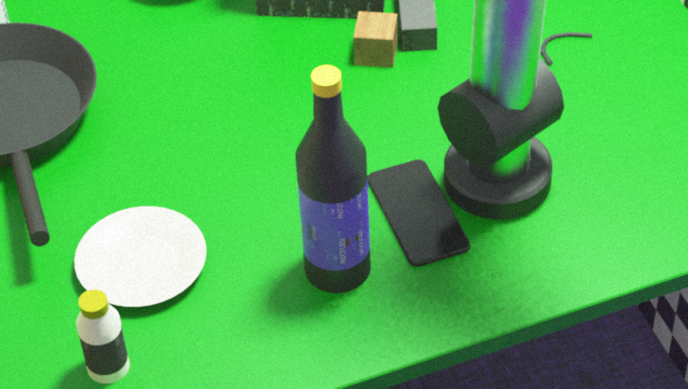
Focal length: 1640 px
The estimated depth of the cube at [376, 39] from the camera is 2.07m.
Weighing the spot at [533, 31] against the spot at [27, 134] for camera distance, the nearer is the spot at [533, 31].
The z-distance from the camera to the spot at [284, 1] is 2.15m.
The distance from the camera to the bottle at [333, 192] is 1.73m.
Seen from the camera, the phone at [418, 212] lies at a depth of 1.92m.
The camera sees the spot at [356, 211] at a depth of 1.76m.
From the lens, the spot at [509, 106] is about 1.81m away.
